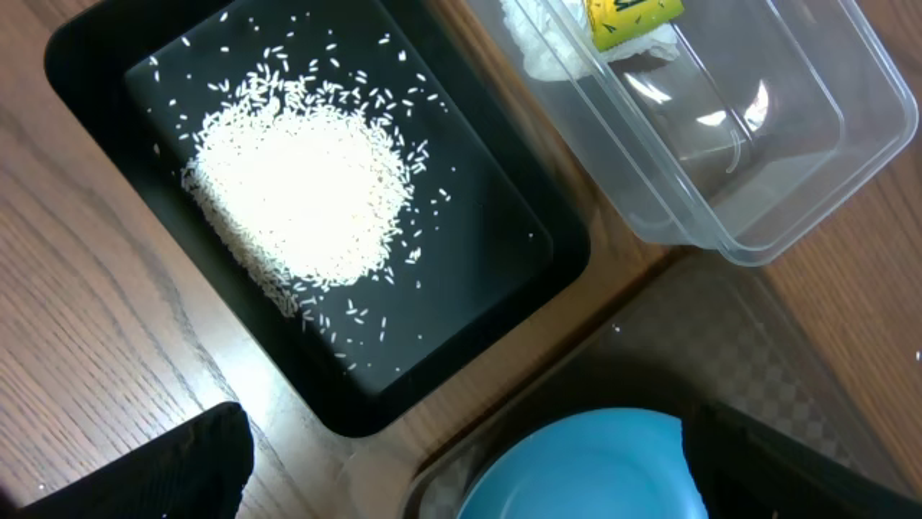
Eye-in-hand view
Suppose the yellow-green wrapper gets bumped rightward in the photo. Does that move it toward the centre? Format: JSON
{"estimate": "no"}
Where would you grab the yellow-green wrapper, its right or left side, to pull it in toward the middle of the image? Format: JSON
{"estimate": "left"}
